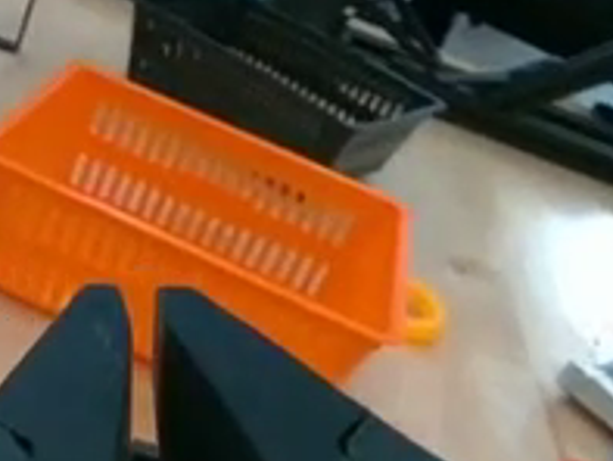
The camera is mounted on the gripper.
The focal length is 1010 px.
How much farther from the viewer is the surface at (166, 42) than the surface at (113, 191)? ~119 millimetres
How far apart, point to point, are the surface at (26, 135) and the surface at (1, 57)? ~186 millimetres
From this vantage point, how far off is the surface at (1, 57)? ~543 millimetres
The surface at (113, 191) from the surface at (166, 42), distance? ~148 millimetres
